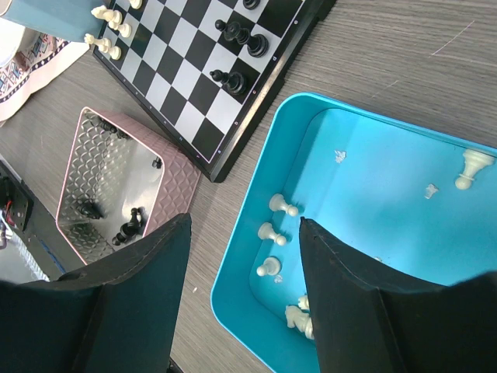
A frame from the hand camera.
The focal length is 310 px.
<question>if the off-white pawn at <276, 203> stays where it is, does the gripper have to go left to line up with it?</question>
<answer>no</answer>
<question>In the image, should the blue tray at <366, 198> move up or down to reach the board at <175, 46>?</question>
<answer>up</answer>
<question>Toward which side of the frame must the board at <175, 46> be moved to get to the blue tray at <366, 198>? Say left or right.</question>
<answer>right</answer>
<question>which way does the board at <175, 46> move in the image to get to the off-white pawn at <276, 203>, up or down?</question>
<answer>down</answer>
